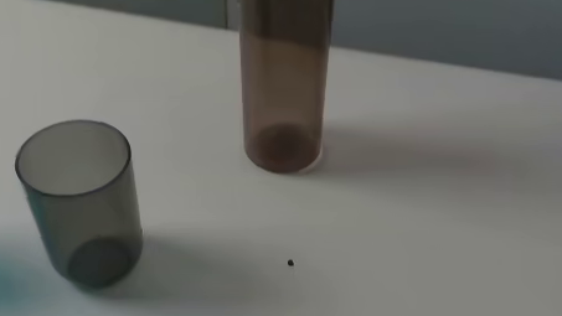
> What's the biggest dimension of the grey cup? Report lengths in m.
At its longest, the grey cup measures roughly 0.098 m.
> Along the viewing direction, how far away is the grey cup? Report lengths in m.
The camera is separated from the grey cup by 0.396 m.
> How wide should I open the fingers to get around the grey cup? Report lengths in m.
The grey cup is roughly 0.057 m across.
